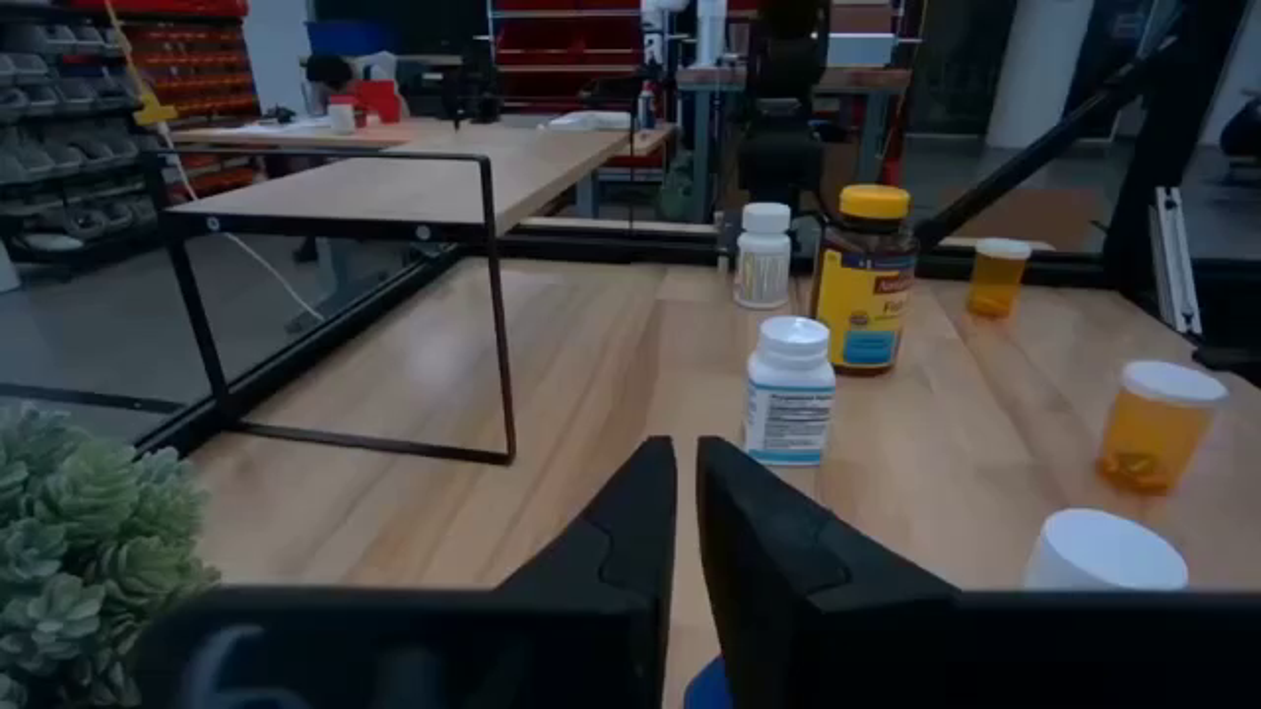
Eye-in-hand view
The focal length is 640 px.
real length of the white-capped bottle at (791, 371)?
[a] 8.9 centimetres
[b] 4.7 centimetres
[a] 8.9 centimetres
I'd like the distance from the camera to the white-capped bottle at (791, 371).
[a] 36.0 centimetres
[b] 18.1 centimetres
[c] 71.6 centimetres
[a] 36.0 centimetres
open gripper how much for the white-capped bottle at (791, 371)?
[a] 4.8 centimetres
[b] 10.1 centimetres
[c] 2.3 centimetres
[a] 4.8 centimetres
